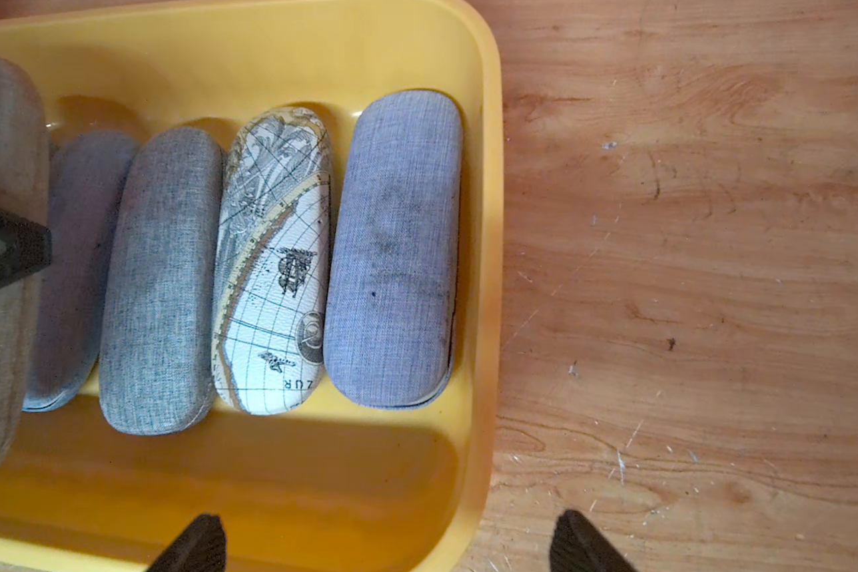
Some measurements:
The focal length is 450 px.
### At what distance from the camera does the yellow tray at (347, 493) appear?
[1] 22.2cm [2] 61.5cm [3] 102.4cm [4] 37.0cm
1

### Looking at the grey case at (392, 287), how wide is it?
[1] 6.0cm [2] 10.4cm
1

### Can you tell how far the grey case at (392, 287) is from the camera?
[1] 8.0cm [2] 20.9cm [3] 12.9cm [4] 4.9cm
2

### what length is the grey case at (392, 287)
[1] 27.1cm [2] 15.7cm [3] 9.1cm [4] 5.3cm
2

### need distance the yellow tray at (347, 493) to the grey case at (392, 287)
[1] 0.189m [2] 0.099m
2

